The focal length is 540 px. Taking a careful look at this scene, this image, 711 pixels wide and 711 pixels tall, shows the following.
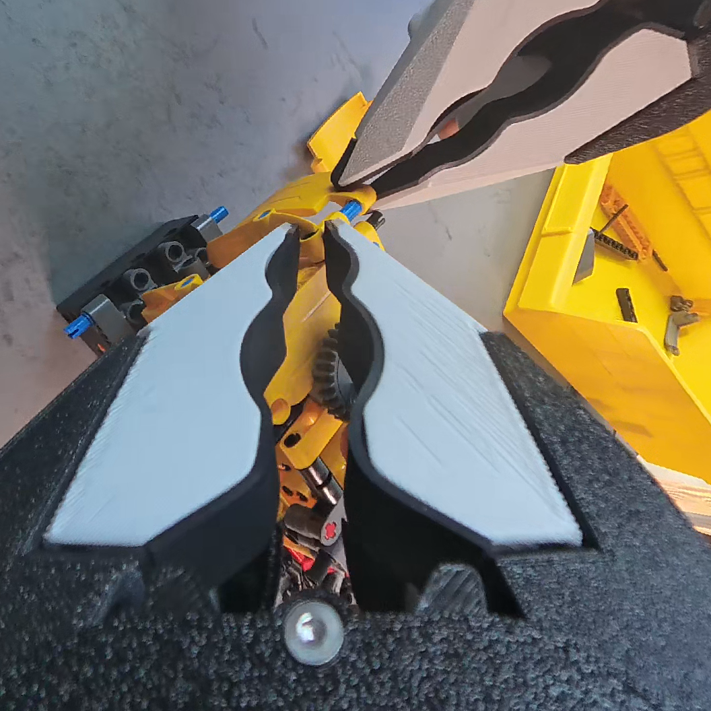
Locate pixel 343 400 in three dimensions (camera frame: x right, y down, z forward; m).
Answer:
(-0.004, 0.010, 0.144)

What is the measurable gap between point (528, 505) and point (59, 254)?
0.18m

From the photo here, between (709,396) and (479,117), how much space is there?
0.49 metres

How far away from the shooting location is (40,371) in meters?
0.19

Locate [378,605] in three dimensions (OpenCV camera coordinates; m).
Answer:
(0.005, 0.060, 0.145)

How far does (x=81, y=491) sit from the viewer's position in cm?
7.0

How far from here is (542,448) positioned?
0.08m

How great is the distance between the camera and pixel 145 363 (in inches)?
3.45

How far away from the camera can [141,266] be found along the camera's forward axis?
18.4 centimetres

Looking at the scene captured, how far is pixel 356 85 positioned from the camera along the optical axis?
0.28 metres

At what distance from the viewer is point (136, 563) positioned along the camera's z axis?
0.209ft

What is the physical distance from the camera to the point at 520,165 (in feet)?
0.53

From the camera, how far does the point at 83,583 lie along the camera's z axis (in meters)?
0.06

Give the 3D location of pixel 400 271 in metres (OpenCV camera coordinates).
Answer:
(0.009, -0.018, 0.112)
